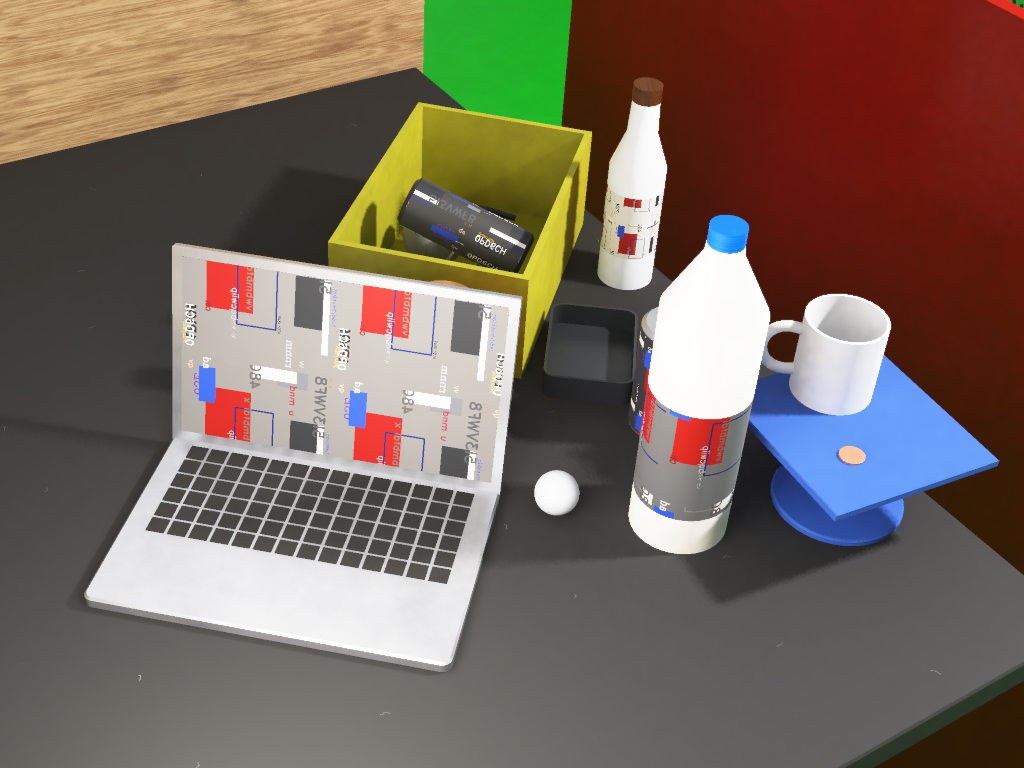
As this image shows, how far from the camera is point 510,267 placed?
1442 mm

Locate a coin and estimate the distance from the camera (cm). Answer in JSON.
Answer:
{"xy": [851, 455], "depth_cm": 122.0}

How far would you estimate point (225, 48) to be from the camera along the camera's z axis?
176.4cm

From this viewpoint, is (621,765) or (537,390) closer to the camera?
(621,765)

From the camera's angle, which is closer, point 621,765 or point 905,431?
point 621,765

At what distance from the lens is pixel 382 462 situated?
1.287m

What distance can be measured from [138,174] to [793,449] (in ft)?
2.875

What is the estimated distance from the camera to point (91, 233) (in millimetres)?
1586

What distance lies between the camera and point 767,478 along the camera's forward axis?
1.333 meters

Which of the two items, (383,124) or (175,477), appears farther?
(383,124)

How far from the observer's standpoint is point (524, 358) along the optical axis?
1.422 m

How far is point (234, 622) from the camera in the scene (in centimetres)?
114.7

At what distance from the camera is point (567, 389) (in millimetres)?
1398

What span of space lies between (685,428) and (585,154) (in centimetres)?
49.6

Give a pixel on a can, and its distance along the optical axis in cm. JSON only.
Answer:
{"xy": [464, 227], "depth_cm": 143.5}

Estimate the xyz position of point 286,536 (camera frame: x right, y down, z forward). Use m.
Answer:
(-0.192, 0.130, 1.223)

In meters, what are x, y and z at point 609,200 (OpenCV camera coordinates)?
(0.102, -0.193, 1.506)

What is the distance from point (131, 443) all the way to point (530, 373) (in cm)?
39.2

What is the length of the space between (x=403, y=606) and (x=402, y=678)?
66 mm
